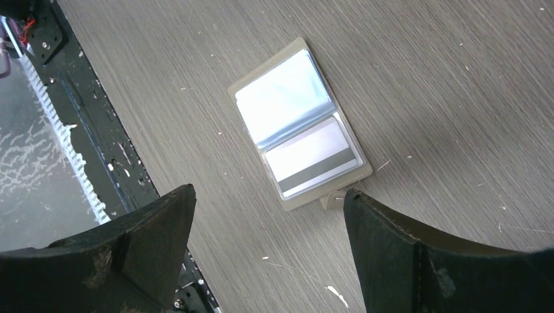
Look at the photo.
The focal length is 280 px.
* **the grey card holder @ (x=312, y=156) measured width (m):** 0.098
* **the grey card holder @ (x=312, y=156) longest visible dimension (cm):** 15.9
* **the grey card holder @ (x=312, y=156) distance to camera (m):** 0.293
